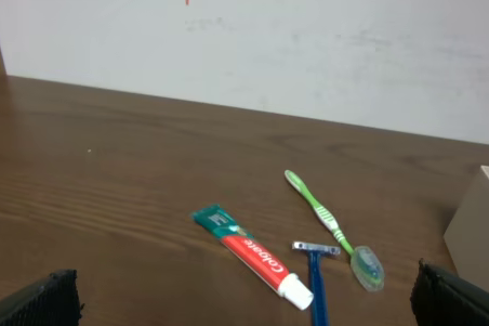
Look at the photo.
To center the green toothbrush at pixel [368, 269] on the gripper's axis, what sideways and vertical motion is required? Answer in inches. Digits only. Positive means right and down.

(4.5, 5.9)

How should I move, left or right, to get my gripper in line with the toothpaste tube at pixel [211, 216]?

left

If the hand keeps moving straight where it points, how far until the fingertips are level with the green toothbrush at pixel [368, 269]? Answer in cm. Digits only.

16.5

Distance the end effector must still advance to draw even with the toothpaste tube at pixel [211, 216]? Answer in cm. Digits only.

22.5

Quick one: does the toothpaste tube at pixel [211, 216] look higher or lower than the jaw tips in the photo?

higher

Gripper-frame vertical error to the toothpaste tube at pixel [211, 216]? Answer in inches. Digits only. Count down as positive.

5.3

